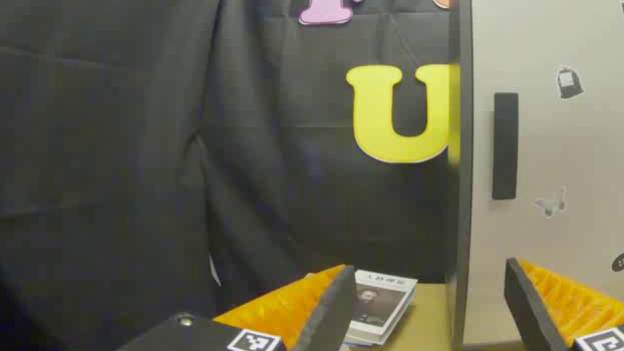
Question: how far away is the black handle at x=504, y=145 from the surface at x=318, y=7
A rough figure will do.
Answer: 36 inches.

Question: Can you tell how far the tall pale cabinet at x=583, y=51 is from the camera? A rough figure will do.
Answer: 11 inches.

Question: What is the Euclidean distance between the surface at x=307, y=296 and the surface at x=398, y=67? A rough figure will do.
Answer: 36 inches.

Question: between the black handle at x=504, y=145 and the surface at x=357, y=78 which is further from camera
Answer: The surface at x=357, y=78.

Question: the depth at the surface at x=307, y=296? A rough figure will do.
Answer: 5 inches.

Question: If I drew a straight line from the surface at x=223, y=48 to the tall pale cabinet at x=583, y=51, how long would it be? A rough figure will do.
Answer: 42 inches.

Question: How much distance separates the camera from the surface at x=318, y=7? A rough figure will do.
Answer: 38 inches.

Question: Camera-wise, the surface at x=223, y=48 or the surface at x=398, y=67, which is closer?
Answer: The surface at x=398, y=67.

